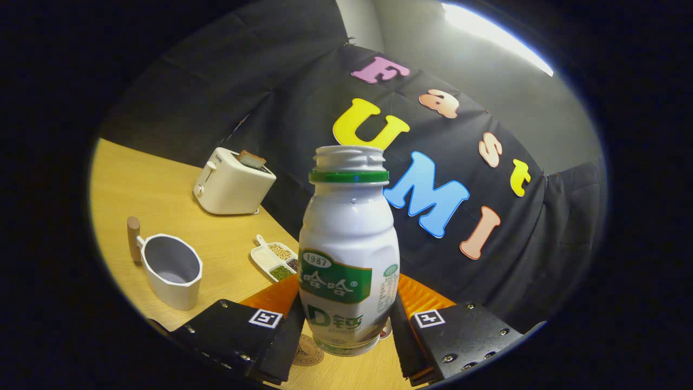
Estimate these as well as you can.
Along the camera's viewing axis, the white toaster at pixel x=233, y=184 is 40.5cm out.
The distance of the white toaster at pixel x=233, y=184 from the white plastic bottle at pixel x=349, y=239 is about 46.8cm.
Of the two, the spot at x=257, y=131 and the white plastic bottle at pixel x=349, y=239, the one nearest the camera is the white plastic bottle at pixel x=349, y=239.
The spot at x=409, y=128 lies at roughly 77.4cm from the camera.
By my estimate, the spot at x=262, y=91 is 88.7cm from the camera.
The spot at x=260, y=142 and the spot at x=327, y=225 differ in depth, and the closer of them is the spot at x=327, y=225.
